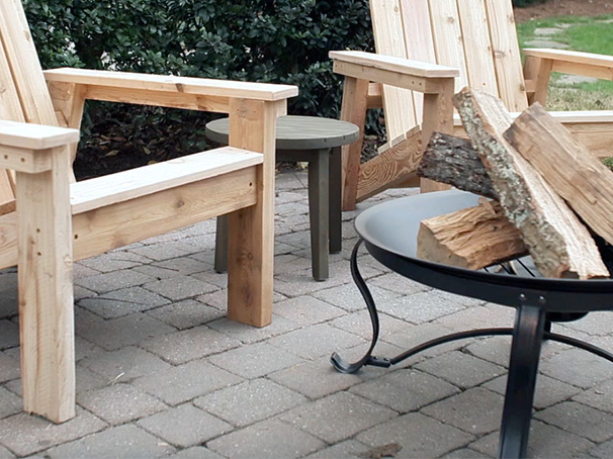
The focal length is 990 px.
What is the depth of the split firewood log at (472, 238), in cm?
198.9
